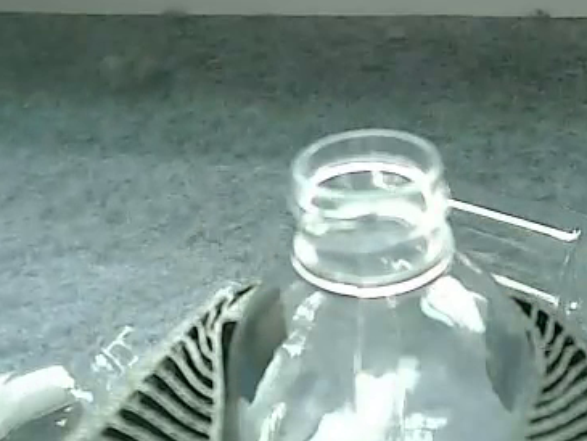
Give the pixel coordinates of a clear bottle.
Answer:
(370, 243)

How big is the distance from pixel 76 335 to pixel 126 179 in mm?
100

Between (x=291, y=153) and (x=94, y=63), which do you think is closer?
(x=291, y=153)

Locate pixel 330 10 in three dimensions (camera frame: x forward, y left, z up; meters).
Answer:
(0.477, -0.024, 0.140)

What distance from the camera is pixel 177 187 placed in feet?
1.180

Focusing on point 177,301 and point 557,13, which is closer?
point 177,301

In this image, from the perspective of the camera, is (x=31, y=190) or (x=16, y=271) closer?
(x=16, y=271)

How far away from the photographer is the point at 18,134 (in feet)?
1.390

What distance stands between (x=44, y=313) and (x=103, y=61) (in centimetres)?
21.8

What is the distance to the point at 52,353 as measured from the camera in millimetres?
291

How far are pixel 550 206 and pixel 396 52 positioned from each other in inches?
6.45

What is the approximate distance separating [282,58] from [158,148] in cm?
10.4

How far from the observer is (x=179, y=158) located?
378mm

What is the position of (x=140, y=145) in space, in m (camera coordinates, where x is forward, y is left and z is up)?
(0.394, 0.080, 0.040)

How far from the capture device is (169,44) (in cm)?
48.1

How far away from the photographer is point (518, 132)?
0.345 m

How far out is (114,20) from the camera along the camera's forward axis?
20.64 inches

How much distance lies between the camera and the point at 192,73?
44.7 cm
